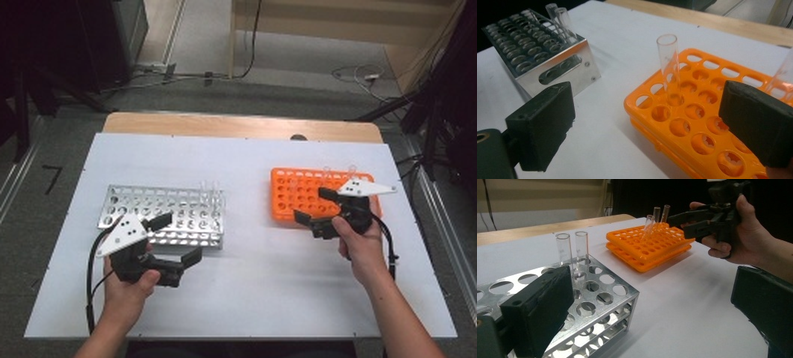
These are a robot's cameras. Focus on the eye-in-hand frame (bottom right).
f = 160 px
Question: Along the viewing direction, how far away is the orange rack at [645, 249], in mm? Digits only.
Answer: 342

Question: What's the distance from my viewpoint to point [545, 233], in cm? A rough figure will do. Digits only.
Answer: 45

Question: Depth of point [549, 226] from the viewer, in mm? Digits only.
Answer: 489

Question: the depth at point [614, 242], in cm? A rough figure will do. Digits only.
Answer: 36

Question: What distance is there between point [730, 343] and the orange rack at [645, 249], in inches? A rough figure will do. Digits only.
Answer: 9

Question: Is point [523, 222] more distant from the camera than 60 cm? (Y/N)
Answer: Y

